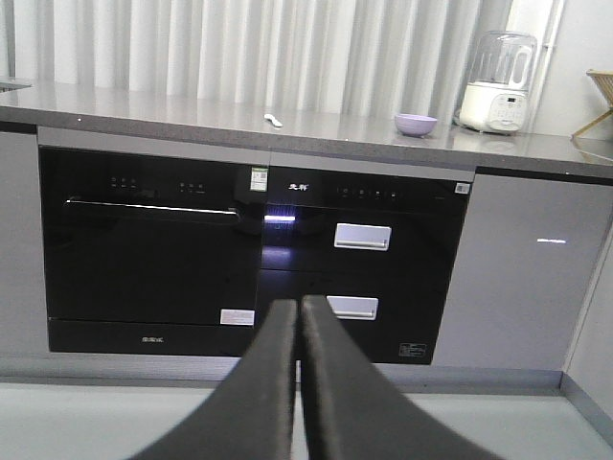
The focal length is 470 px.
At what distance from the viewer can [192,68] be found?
71.09 inches

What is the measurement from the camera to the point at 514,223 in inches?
55.11

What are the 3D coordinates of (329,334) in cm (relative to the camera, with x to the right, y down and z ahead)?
(0.7, 2.5, 9.6)

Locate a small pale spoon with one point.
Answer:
[273,120]

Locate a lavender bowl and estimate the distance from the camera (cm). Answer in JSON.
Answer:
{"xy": [415, 124], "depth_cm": 142.1}

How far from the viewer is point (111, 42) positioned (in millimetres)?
1747

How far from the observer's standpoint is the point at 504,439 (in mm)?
1417

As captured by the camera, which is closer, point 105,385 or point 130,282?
point 130,282

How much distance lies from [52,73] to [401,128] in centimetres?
127.5

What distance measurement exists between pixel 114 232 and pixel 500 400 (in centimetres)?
133.2

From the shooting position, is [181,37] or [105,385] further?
[181,37]

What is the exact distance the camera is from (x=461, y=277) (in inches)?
56.92

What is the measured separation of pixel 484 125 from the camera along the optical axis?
173.5 cm

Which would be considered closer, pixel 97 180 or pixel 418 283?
pixel 97 180

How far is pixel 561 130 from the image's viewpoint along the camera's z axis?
196.9 cm

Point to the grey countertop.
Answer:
(192, 120)

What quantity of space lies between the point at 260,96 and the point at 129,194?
2.548ft

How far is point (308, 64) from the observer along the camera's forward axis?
1.792 meters

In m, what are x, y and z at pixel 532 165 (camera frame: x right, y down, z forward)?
(0.656, -0.124, 1.337)

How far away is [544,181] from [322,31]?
37.37 inches
